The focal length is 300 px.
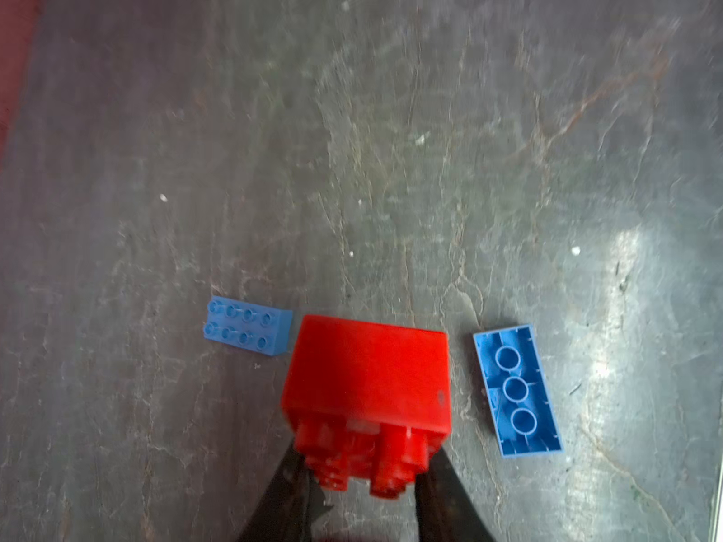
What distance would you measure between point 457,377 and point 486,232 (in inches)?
3.66

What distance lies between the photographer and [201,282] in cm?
26.9

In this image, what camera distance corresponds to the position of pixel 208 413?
252 millimetres

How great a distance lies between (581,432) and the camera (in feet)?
0.588

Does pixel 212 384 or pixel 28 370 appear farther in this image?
pixel 28 370

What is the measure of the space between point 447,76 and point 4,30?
532 mm

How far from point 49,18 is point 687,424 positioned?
0.717m

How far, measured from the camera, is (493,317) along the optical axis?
0.655 ft

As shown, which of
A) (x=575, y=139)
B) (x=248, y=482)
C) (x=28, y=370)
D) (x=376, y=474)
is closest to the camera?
(x=376, y=474)

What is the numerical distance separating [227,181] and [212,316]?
0.115m

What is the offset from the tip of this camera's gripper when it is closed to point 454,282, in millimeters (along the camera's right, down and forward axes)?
(63, -42, 113)

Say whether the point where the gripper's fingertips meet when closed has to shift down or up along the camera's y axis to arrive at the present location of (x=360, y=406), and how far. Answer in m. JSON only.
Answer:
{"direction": "up", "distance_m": 0.024}

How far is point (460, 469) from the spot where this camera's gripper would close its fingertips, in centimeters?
13.6

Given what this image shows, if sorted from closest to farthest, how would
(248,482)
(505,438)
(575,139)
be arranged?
1. (505,438)
2. (575,139)
3. (248,482)

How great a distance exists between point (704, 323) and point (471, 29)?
23.1 cm

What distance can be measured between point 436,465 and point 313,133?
243 mm

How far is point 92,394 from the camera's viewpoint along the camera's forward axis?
29.0 centimetres

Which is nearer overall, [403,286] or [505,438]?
[505,438]

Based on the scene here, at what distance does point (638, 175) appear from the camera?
0.608 feet

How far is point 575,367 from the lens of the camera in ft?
0.603

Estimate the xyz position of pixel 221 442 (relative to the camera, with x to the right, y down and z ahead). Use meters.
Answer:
(-0.112, 0.129, 0.245)

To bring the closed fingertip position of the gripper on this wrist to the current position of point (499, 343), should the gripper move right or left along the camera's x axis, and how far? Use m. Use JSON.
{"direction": "right", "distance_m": 0.082}

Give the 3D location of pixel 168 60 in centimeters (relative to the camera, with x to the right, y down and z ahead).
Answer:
(-19.9, -20.4, 31.3)

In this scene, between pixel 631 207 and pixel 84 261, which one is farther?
pixel 84 261

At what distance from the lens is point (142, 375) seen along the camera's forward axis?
276 millimetres

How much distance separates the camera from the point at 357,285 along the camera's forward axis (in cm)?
22.8

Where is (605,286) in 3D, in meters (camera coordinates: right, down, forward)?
(0.147, 0.009, 0.184)
